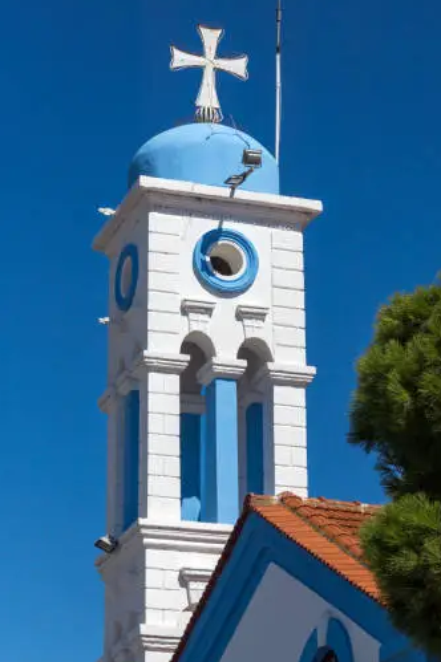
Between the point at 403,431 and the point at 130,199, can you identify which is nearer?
the point at 403,431

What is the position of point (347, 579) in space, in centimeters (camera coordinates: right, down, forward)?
(107, 209, 1648)

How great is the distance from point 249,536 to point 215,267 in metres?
14.3

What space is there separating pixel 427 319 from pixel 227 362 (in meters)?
19.0

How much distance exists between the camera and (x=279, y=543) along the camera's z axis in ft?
60.2

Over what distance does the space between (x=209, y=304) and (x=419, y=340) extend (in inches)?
771

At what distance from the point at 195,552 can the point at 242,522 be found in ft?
36.6

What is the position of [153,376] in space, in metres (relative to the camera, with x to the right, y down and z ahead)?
(-1.08, 0.73, 31.41)

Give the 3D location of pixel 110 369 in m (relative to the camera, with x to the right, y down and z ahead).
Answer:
(-1.87, 0.66, 33.35)

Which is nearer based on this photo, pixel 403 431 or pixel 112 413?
pixel 403 431

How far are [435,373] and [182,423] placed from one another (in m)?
20.6

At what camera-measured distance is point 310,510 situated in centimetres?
1873

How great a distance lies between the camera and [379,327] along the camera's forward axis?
13.1 metres

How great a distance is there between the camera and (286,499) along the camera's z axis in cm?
1925

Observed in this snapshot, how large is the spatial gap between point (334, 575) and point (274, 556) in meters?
1.68

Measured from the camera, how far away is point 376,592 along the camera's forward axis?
16.0 m

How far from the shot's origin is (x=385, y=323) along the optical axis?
13.1 meters

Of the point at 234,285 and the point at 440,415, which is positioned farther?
the point at 234,285

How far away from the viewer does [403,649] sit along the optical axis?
1533 centimetres

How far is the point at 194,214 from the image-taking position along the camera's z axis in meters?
32.3

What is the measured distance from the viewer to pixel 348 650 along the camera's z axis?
1659cm
